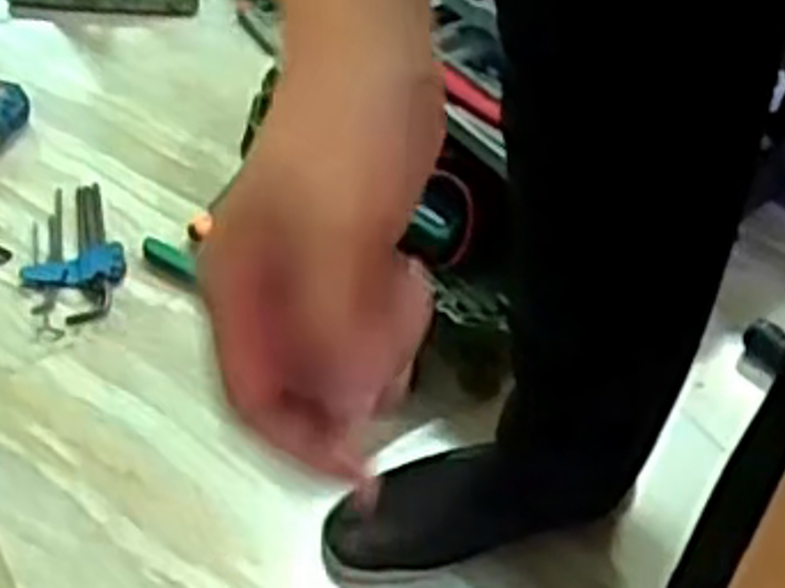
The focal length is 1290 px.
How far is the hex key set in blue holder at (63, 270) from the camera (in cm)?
140.0
